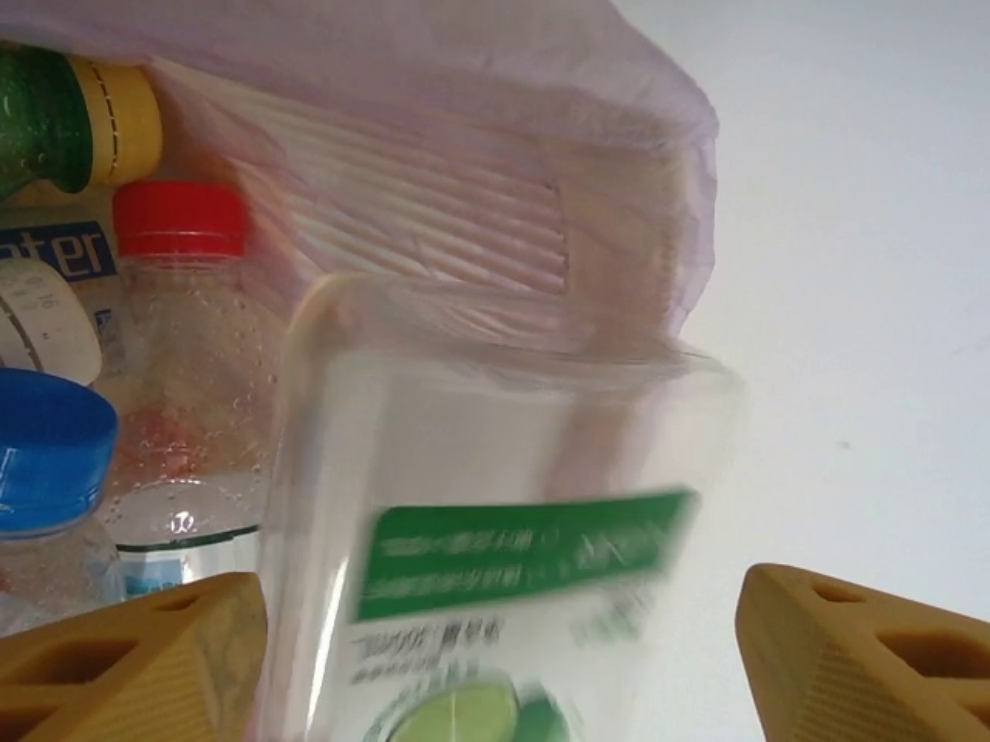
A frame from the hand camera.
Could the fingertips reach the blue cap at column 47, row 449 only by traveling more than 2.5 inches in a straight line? Yep
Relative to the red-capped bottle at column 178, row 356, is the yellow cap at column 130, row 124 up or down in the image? up
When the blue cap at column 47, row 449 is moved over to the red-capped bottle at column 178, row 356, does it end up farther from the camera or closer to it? farther
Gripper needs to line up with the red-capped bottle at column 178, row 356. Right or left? left
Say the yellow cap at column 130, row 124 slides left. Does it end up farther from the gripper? Yep
